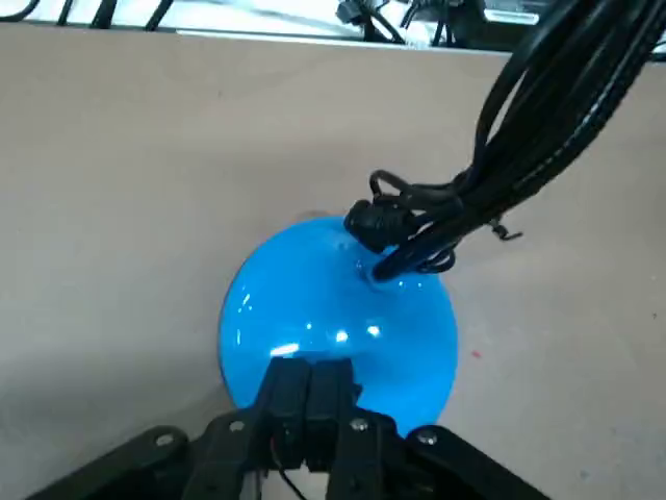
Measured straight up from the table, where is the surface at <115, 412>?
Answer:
0.000 m
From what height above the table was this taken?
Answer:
0.230 m
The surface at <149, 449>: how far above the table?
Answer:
0.120 m
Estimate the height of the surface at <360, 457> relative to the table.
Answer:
0.139 m
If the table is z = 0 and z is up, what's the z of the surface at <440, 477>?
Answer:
0.140 m
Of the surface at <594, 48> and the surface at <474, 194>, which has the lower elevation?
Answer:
The surface at <474, 194>
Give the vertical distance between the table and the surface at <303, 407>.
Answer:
0.109 m
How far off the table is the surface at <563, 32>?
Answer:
0.171 m
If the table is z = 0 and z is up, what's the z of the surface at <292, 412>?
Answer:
0.112 m
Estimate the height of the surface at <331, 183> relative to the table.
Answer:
0.000 m
